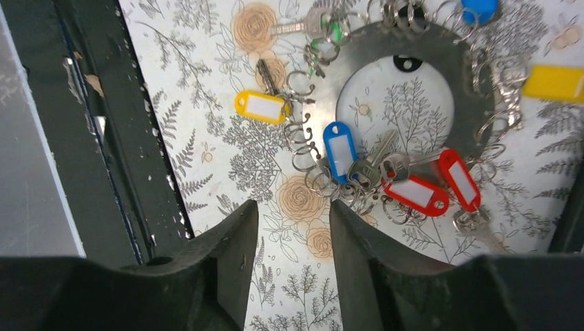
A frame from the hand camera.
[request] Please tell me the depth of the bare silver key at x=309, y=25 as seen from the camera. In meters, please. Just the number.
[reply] 0.237
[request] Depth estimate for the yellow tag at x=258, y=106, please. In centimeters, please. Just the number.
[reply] 24.8
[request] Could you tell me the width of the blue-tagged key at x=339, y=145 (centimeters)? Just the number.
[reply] 2.1
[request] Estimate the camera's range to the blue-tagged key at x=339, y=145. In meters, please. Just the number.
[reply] 0.234
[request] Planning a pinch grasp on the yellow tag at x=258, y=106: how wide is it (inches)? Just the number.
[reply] 0.8
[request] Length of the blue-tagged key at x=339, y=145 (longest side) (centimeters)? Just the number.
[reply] 4.9
